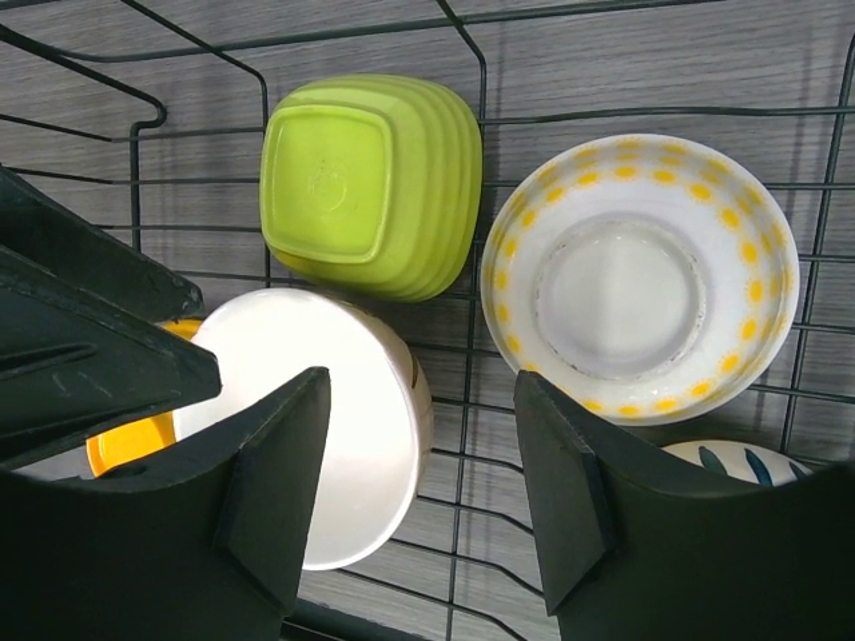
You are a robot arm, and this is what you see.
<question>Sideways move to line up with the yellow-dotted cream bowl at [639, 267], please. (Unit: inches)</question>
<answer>About 2.7 in right, I think.</answer>
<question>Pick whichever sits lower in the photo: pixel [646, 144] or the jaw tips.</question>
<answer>In the photo, the jaw tips appear lower than pixel [646, 144].</answer>
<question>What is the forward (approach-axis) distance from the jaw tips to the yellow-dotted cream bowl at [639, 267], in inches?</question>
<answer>It's 1.4 in.</answer>
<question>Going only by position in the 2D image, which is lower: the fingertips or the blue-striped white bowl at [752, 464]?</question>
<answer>In the 2D image, the blue-striped white bowl at [752, 464] appears lower than the fingertips.</answer>
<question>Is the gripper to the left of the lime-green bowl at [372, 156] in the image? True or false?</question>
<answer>False.</answer>
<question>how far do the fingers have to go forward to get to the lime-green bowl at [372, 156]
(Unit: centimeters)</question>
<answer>9.3 cm or so.</answer>
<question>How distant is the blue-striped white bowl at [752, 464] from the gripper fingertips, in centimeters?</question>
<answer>roughly 12.8 cm</answer>
